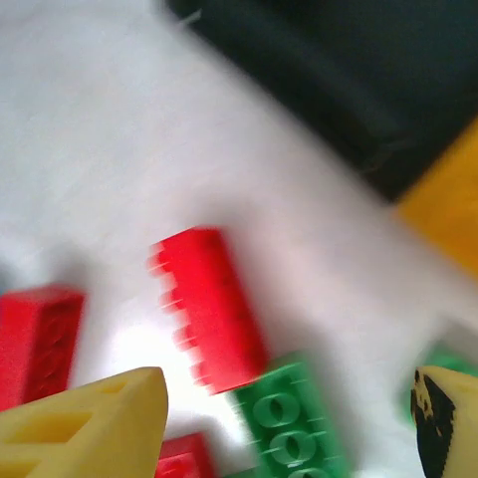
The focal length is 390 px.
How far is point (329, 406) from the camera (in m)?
0.174
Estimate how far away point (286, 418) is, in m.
0.156
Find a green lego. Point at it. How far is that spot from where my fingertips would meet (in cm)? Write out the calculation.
Where the fingertips would meet: pixel (288, 388), depth ≈ 9.3 cm
Green lego: pixel (297, 443), depth ≈ 15.8 cm
Ahead = object depth - fingertip depth = 15.8 - 9.3 = 6.5 cm
Right of the fingertips ≈ 0.5 cm
Down from the fingertips ≈ 4.7 cm
Total distance = sqrt(ahead^2 + right^2 + down^2) = sqrt(6.5^2 + 0.5^2 + 4.7^2) = 8.0 cm
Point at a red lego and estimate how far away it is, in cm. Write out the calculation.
Pixel: (221, 328)
Edges: (178, 234), (237, 386)
Span in pixels = sqrt((237 - 178)^2 + (386 - 234)^2) = 163 px
Actual span ≈ 6.3 cm
Distance = focal length * actual span / span in pixels = 390 * 6.3 / 163 = 15.1 cm
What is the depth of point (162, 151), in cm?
18.5
